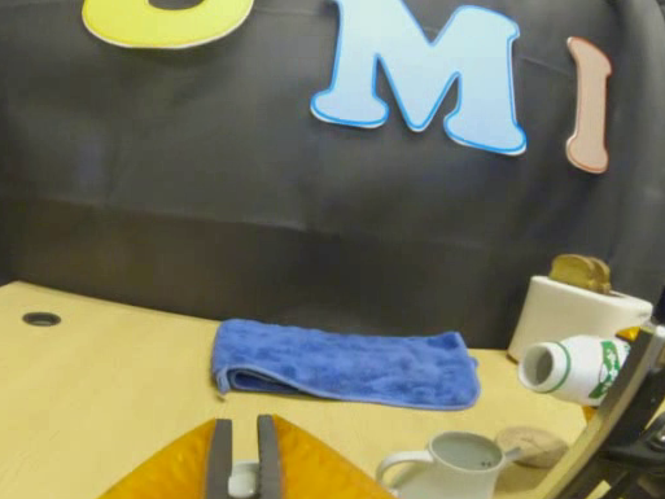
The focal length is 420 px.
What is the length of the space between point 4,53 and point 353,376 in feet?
2.802

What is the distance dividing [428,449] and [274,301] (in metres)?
0.498

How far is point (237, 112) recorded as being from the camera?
66.7cm

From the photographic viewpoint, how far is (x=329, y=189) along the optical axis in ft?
2.324

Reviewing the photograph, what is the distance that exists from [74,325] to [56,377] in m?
0.189

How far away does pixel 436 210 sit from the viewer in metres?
0.740

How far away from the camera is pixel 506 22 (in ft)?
2.338

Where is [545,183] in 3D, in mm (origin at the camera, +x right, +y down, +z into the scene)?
(444, -146, 769)

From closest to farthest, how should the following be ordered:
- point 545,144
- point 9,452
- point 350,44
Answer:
point 9,452, point 350,44, point 545,144

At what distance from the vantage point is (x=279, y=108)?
0.677 meters

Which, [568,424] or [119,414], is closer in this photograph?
[119,414]

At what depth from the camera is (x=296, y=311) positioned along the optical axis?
2.422 feet

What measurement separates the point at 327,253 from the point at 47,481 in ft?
1.906

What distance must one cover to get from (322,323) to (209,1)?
2.279 feet

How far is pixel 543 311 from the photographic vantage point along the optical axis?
2.300ft

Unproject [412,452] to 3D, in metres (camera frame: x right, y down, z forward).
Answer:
(0.064, 0.161, 0.260)

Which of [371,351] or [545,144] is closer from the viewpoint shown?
[371,351]

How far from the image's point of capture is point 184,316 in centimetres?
71.1

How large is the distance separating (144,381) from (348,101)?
1.946 ft

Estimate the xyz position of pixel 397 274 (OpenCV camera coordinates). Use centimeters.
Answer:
(11.8, 5.0, 74.9)

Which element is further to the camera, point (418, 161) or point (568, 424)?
point (418, 161)

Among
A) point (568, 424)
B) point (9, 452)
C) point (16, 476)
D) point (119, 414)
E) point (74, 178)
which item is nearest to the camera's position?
point (16, 476)

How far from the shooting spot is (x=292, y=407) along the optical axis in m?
0.460
